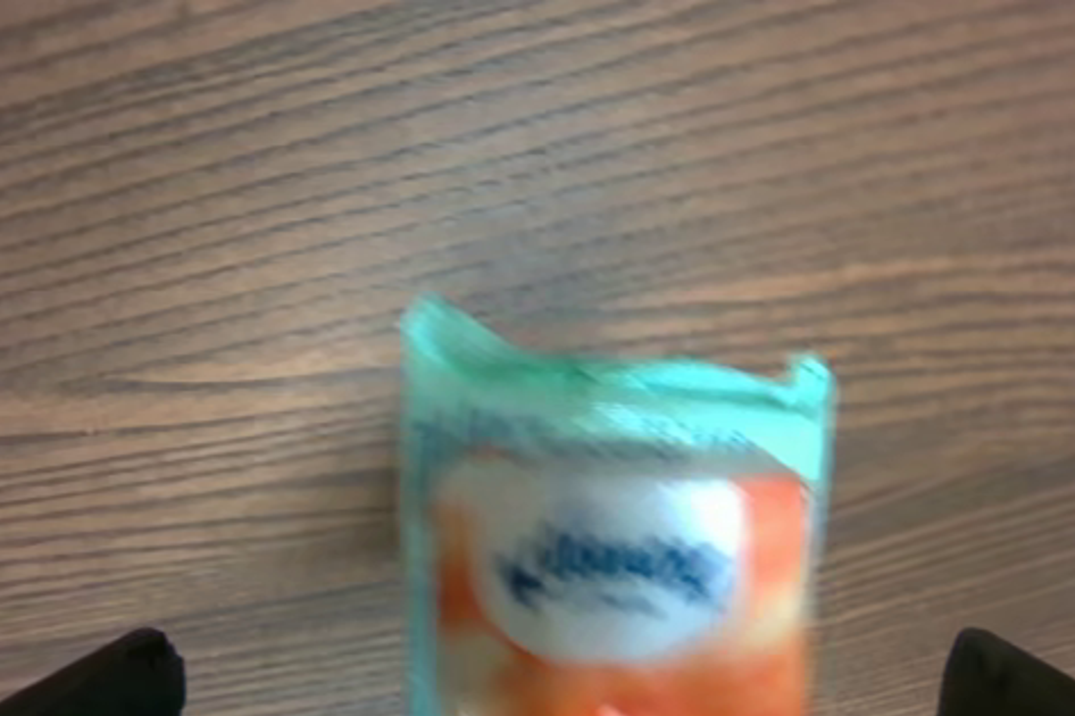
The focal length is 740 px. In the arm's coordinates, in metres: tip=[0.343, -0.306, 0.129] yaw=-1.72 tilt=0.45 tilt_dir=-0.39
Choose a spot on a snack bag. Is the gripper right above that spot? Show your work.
Snack bag: pixel (614, 480)
Spot straight below the gripper: (537, 663)
Offset right in the picture ≈ 0.011 m
Offset up in the picture ≈ 0.024 m
Picture right, in the arm's axes = (cos(yaw), sin(yaw)) = (cos(-1.72), sin(-1.72)) = (-0.149, -0.989)
Picture up, in the arm's axes = (-sin(yaw), cos(yaw)) = (0.989, -0.149)
Move = offset right × picture right + offset up × picture up = 0.011 × (-0.149, -0.989) + 0.024 × (0.989, -0.149) = (0.022, -0.014) m
Goal = tip + move = (0.343, -0.306) + (0.022, -0.014) = (0.365, -0.320) m
Length of the move = √(0.022² + (-0.014)²) = 0.026 m
Lined up (within 0.02 m)? 0.026 ≥ 0.02, so no
